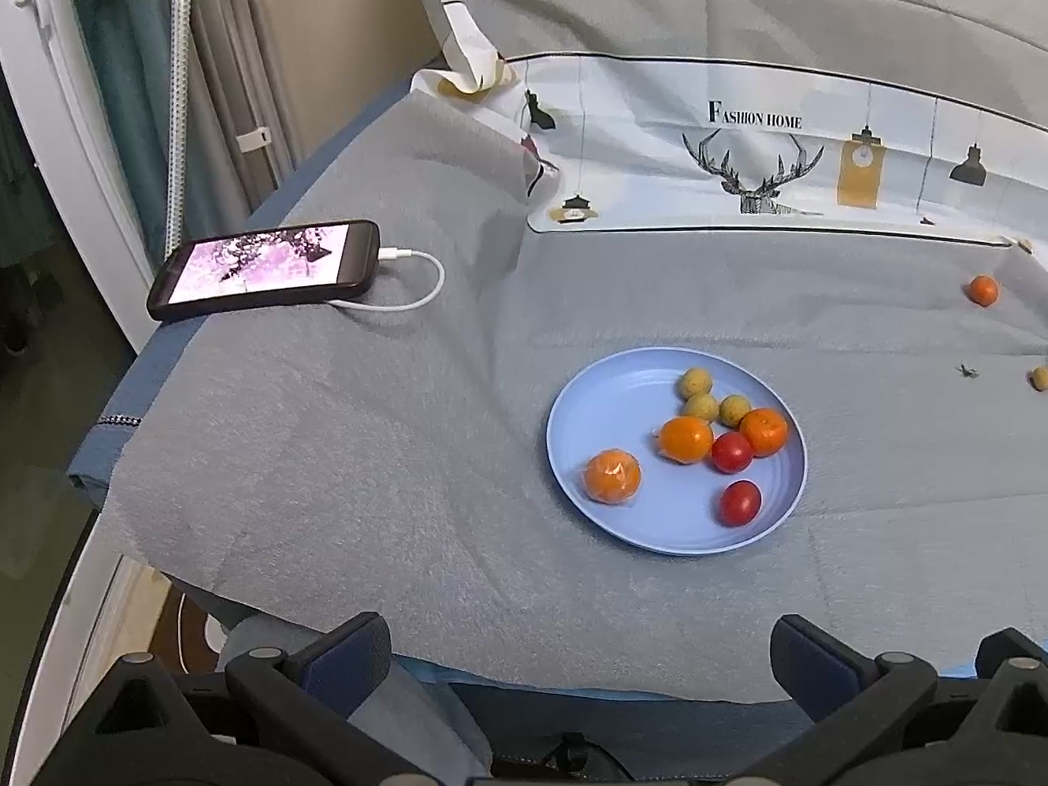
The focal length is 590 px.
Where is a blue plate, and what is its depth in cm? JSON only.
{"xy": [620, 400], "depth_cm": 47.9}
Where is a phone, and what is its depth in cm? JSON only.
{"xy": [309, 261], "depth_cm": 33.4}
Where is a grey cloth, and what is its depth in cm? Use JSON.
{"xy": [322, 464], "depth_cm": 29.4}
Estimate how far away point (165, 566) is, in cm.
23.5
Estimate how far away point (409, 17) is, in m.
0.71
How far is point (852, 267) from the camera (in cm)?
60.1
